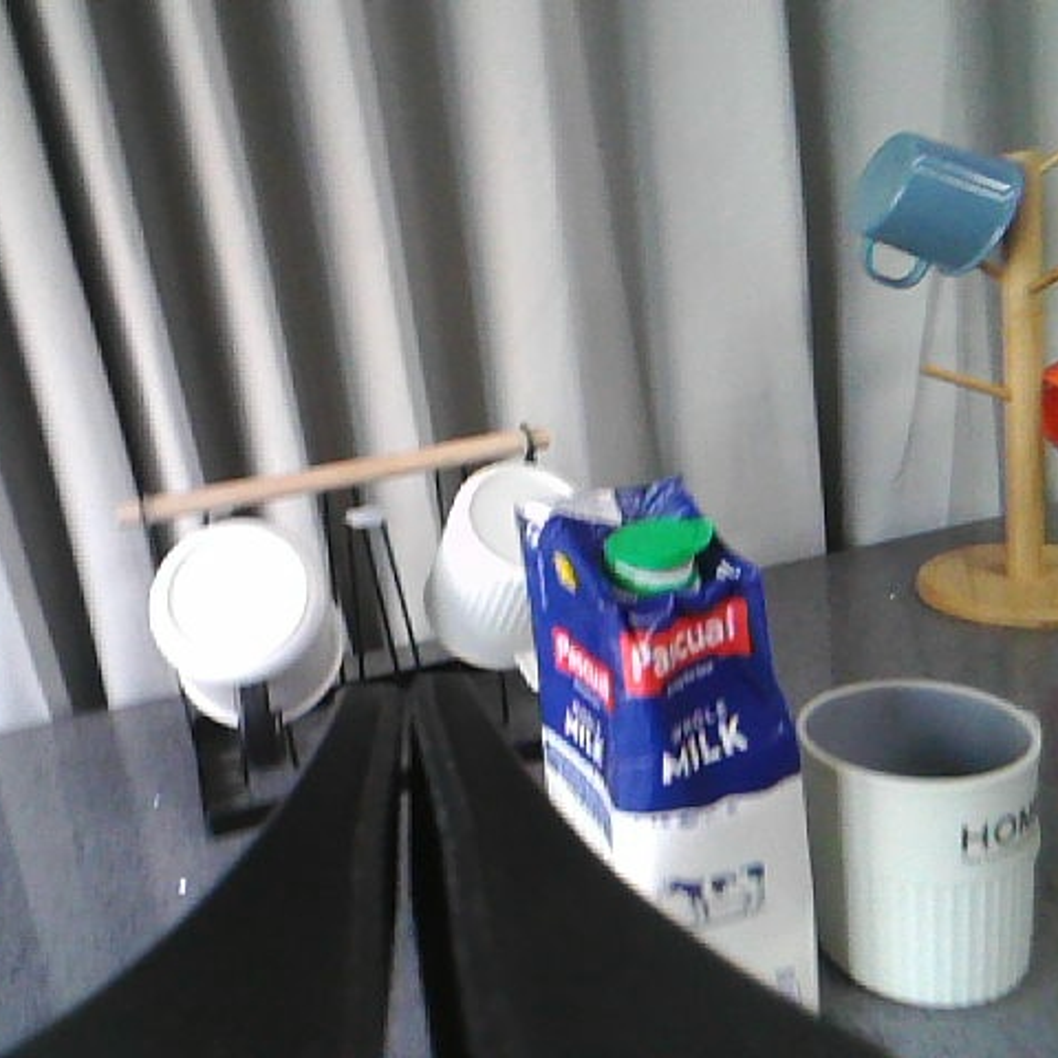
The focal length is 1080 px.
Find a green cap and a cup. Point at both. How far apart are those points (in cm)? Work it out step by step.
Green cap: at (649, 552), depth ≈ 34.3 cm
Cup: at (918, 924), depth ≈ 38.0 cm
Difference in the image plane ≈ 16.6 cm
Depth difference = 38.0 − 34.3 = 3.7 cm
Total distance = √(difference in the image plane² + depth difference²) = √(16.6² + 3.7²) = 17.0 cm
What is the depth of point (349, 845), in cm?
8.0
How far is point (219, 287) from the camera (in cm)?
67.4
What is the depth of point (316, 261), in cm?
70.6
